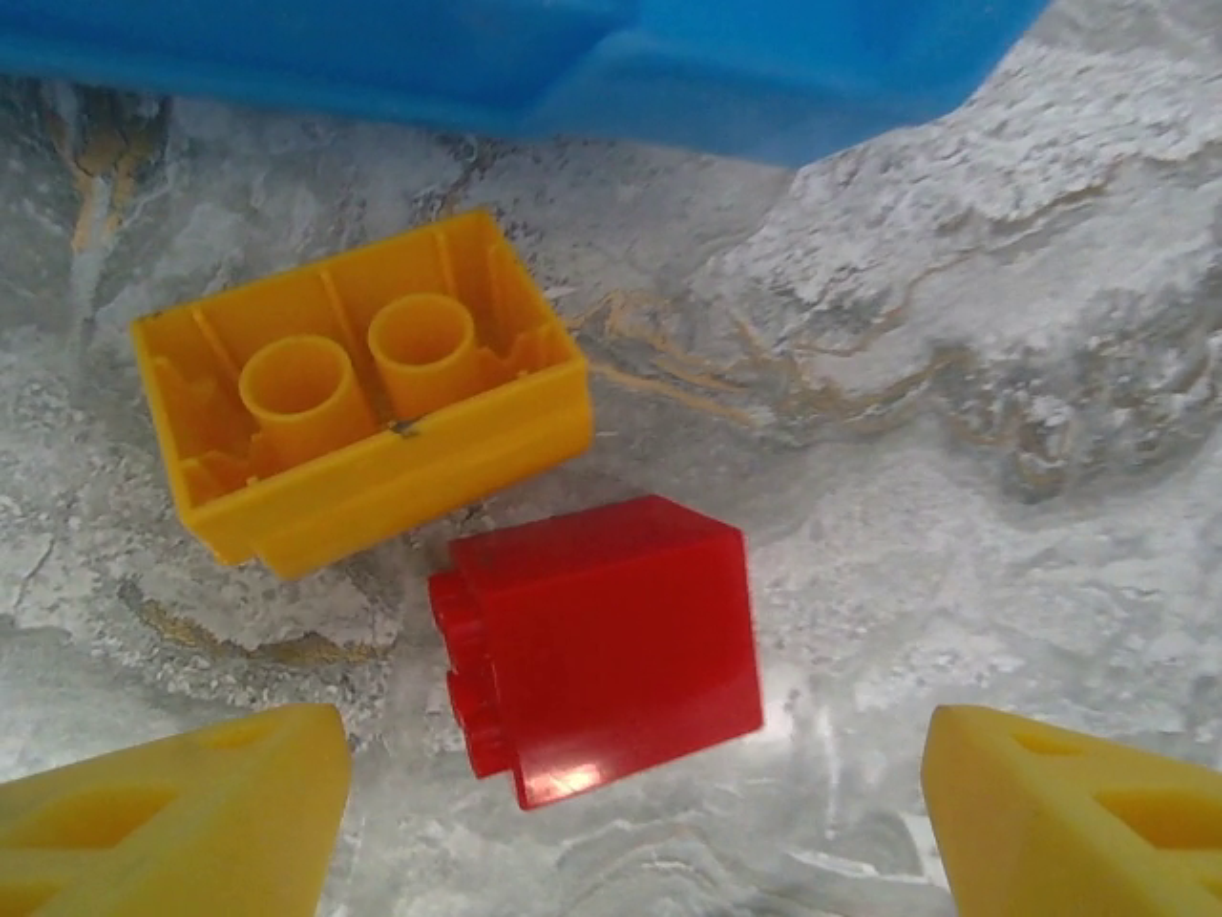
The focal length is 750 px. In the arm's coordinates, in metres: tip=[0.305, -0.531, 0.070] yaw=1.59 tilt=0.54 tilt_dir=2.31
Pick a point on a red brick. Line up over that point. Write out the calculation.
Red brick: pixel (602, 652)
Spot straight below the gripper: (599, 708)
Offset right in the image ≈ 0.000 m
Offset up in the image ≈ 0.008 m
Image right, in the arm's axes = (cos(yaw), sin(yaw)) = (cos(1.59), sin(1.59)) = (-0.019, 1.000)
Image up, in the arm's axes = (-sin(yaw), cos(yaw)) = (-1.000, -0.019)
Move = offset right × image right + offset up × image up = 0.000 × (-0.019, 1.000) + 0.008 × (-1.000, -0.019) = (-0.008, 0.000) m
Goal = tip + move = (0.305, -0.531) + (-0.008, 0.000) = (0.297, -0.531) m
Length of the move = √((-0.008)² + 0.000²) = 0.008 m
Already lined up (within 0.02 m)? 0.008 < 0.02, so yes
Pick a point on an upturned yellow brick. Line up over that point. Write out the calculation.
Upturned yellow brick: pixel (365, 409)
Spot straight below the gripper: (599, 708)
Offset right in the image ≈ -0.028 m
Offset up in the image ≈ 0.042 m
Image right, in the arm's axes = (cos(yaw), sin(yaw)) = (cos(1.59), sin(1.59)) = (-0.019, 1.000)
Image up, in the arm's axes = (-sin(yaw), cos(yaw)) = (-1.000, -0.019)
Move = offset right × image right + offset up × image up = -0.028 × (-0.019, 1.000) + 0.042 × (-1.000, -0.019) = (-0.041, -0.029) m
Goal = tip + move = (0.305, -0.531) + (-0.041, -0.029) = (0.264, -0.560) m
Length of the move = √((-0.041)² + (-0.029)²) = 0.050 m
Already lined up (within 0.02 m)? 0.050 ≥ 0.02, so no
